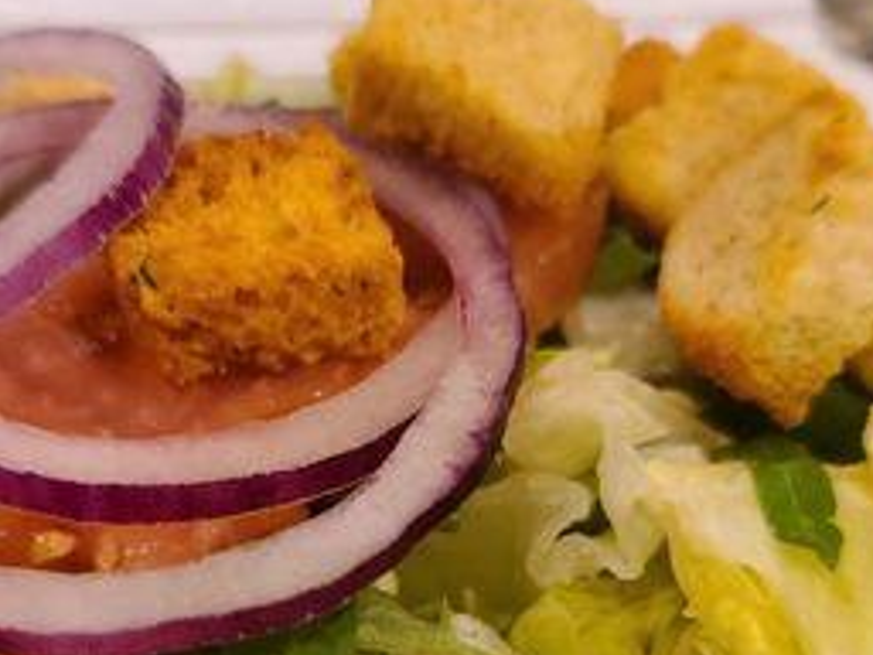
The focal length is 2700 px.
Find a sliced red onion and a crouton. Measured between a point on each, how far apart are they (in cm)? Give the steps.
Sliced red onion: at (223, 574), depth ≈ 24.2 cm
Crouton: at (792, 257), depth ≈ 25.7 cm
Difference in the image plane ≈ 6.1 cm
Depth difference = 25.7 - 24.2 = 1.5 cm
Total distance = √(difference in the image plane² + depth difference²) = √(6.1² + 1.5²) = 6.3 cm
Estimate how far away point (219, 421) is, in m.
0.253
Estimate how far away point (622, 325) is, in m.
0.283
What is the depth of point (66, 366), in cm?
25.9
